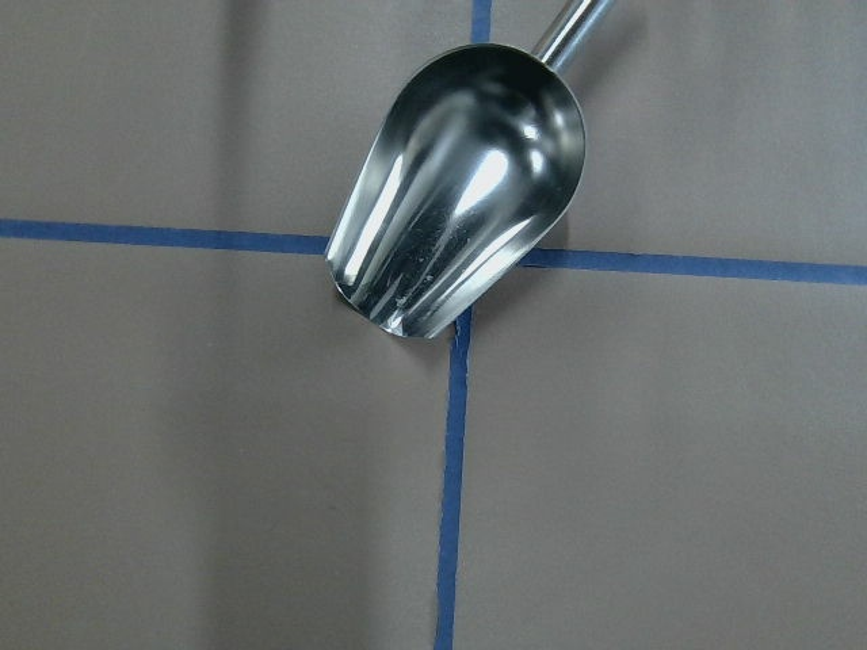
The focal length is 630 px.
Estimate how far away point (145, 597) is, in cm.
33.1
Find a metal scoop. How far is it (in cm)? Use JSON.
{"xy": [461, 190], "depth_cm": 31.4}
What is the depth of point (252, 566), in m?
0.331
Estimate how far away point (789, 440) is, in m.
0.330
